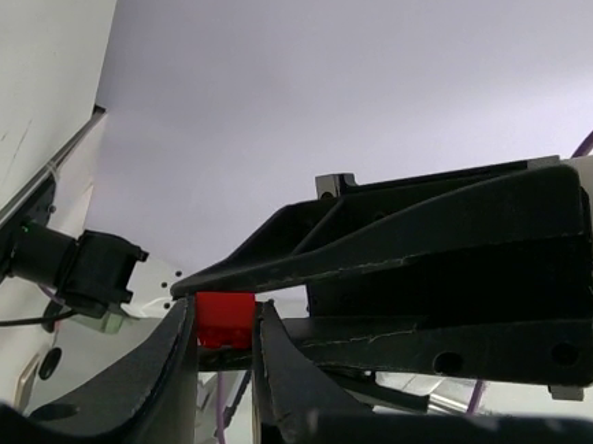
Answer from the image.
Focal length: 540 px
Point <548, 4> and point <406, 15>: distance (centimeters)?
Roughly 16.8 cm.
Taking 6.2 cm as the threshold, is the red lego at <223, 319> beyond it from the camera?
yes
Of the two, point <548, 4> and point <212, 230>, which one is farther back?
That would be point <212, 230>.
